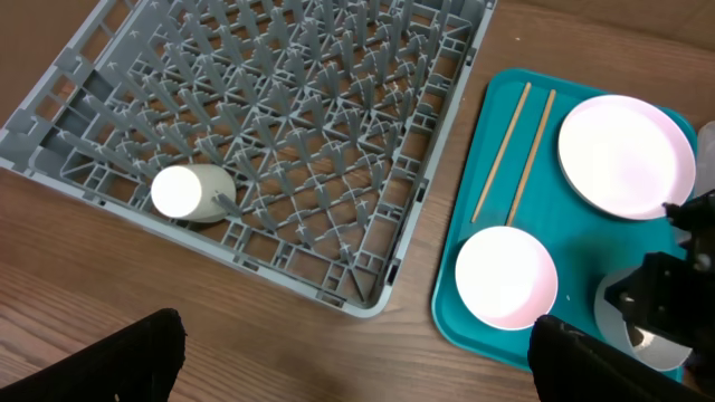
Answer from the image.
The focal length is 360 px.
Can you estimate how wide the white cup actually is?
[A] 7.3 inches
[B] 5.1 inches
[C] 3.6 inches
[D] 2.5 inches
[D] 2.5 inches
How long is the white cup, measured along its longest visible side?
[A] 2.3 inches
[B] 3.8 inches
[B] 3.8 inches
